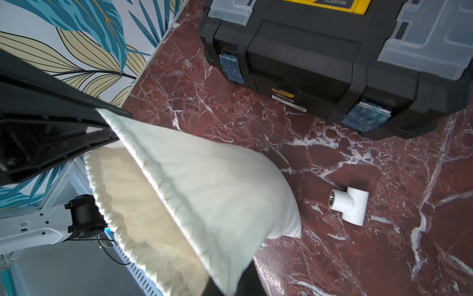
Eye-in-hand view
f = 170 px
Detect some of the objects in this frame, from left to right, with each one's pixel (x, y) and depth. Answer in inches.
black toolbox: [320, 62], 9.4 in
white plastic pipe tee: [352, 203], 12.5 in

